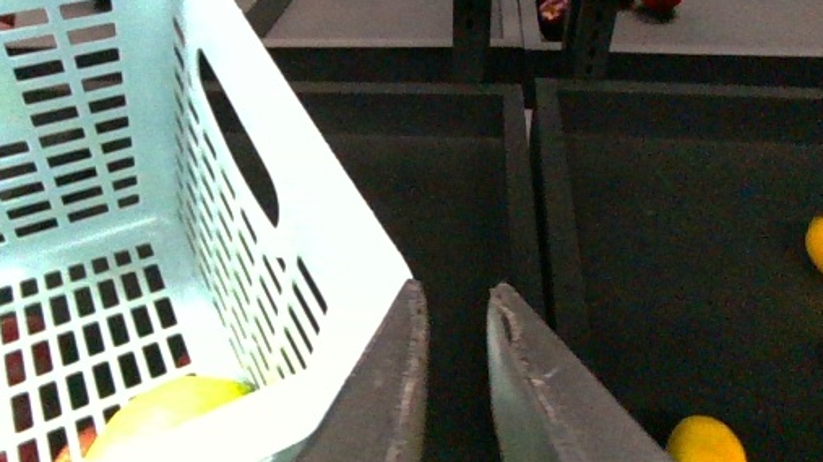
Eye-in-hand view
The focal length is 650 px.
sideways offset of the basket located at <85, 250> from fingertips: 20.4 cm left
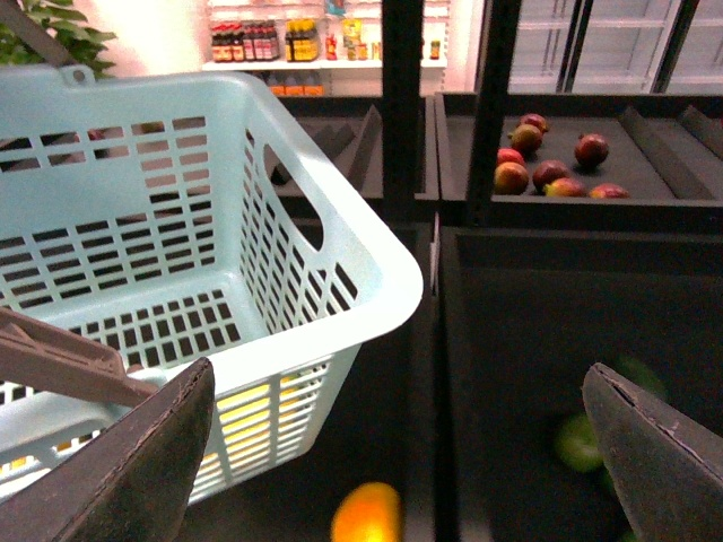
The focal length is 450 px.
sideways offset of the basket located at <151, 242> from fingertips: 19.9 cm left
